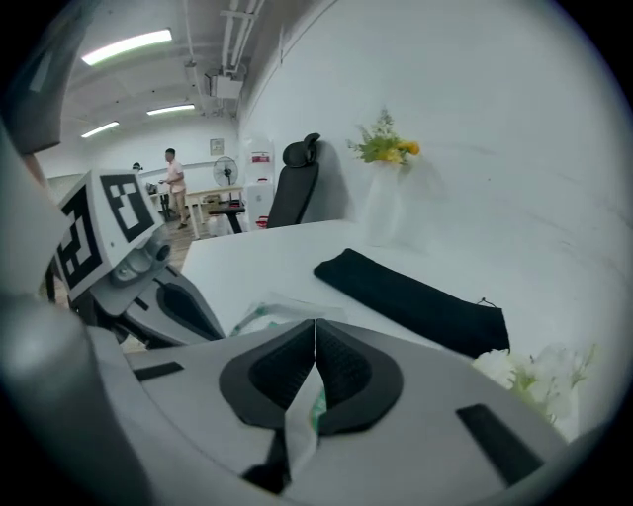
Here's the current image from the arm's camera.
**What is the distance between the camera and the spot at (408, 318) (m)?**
0.189

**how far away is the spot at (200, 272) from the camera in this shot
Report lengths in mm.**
283

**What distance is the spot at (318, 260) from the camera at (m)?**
0.349

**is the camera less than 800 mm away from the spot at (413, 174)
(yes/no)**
yes

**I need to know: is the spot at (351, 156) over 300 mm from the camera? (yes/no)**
yes

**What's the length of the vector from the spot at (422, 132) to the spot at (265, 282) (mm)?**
560

